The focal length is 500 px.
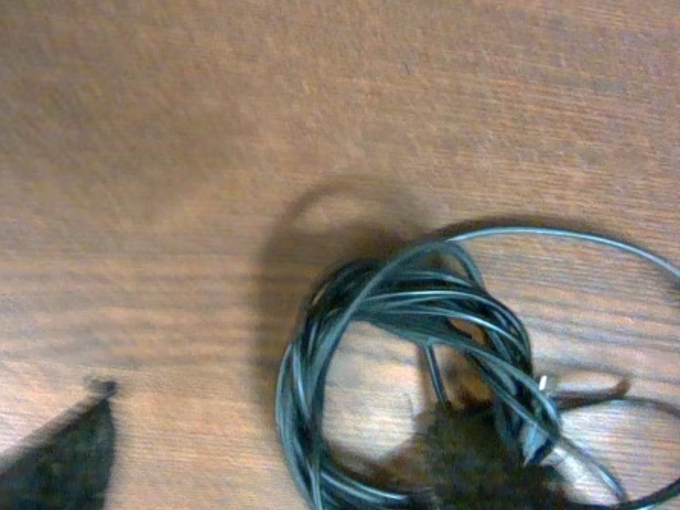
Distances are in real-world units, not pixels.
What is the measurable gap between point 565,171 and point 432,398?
9.8 centimetres

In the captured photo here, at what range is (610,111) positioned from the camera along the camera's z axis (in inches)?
7.79

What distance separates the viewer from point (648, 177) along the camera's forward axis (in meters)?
0.201

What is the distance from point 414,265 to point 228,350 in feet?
0.238

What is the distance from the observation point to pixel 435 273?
17.7 cm

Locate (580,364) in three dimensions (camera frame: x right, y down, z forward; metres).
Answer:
(0.090, 0.041, 0.197)

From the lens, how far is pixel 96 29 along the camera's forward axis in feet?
0.532

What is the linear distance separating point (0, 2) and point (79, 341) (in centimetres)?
12.1

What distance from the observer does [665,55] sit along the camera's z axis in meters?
0.201

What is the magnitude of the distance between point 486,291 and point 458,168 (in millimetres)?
46

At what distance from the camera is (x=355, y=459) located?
182 millimetres

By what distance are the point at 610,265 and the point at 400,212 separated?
0.274 feet

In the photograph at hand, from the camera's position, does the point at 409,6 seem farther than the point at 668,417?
No

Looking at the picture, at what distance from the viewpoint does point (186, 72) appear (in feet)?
0.552

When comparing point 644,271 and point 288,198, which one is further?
point 644,271

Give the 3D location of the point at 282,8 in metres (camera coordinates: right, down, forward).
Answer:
(-0.021, -0.088, 0.174)

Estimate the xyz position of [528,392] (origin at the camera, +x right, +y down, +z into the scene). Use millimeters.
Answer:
(63, 46, 174)

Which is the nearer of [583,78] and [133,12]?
[133,12]

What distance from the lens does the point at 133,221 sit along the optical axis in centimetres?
16.6

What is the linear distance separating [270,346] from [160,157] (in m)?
0.077

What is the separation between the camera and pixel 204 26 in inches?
6.66
